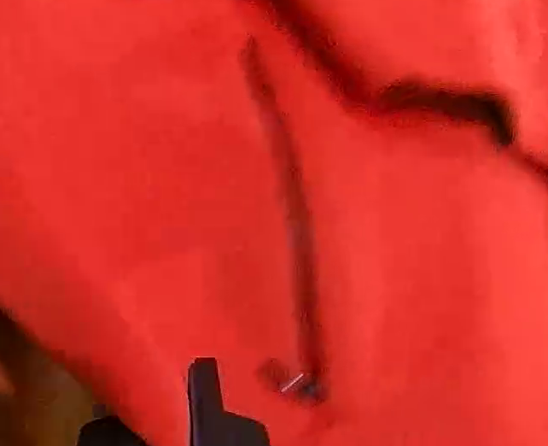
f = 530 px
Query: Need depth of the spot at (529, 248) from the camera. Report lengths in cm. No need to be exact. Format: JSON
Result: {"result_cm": 21}
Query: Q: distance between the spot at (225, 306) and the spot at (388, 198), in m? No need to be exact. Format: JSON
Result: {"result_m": 0.07}
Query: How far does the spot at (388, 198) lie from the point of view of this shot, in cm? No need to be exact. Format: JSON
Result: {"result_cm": 18}
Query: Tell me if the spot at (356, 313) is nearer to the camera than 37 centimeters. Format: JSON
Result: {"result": true}
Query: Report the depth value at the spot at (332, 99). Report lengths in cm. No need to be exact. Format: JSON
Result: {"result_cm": 18}
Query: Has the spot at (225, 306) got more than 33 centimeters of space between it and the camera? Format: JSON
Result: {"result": false}
